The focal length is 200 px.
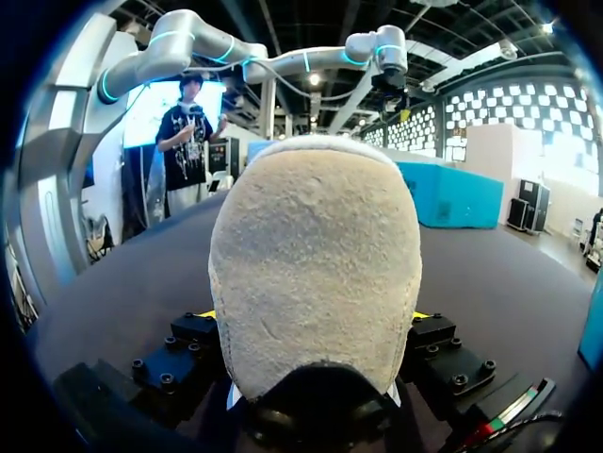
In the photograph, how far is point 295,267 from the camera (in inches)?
2.07

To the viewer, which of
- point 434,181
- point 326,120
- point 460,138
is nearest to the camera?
point 434,181

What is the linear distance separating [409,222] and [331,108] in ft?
25.413

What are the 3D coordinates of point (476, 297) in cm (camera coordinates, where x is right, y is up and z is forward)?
(18.1, -7.3, 15.8)

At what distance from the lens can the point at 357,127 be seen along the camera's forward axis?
6556mm

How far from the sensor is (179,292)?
0.165 m

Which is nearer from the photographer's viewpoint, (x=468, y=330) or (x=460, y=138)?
(x=468, y=330)

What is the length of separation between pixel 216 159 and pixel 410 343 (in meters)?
5.207

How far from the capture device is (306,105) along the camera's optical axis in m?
6.242

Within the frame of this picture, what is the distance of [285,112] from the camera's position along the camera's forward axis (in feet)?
20.083

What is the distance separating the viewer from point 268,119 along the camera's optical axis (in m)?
5.051

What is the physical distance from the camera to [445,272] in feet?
0.705

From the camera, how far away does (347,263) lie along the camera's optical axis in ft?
0.172

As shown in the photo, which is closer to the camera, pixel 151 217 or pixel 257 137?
pixel 151 217

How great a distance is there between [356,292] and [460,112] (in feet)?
22.862

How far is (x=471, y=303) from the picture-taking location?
151 mm

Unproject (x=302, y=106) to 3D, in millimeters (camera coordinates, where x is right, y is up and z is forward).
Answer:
(-430, 4617, 6224)

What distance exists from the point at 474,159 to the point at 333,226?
6.351 metres

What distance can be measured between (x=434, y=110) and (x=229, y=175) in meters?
6.670

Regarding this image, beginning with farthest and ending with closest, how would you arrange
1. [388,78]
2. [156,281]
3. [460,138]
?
1. [460,138]
2. [388,78]
3. [156,281]

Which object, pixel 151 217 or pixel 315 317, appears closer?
pixel 315 317

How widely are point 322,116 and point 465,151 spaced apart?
5136mm

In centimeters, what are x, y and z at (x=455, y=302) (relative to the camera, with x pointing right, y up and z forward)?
(14.6, -7.3, 15.8)
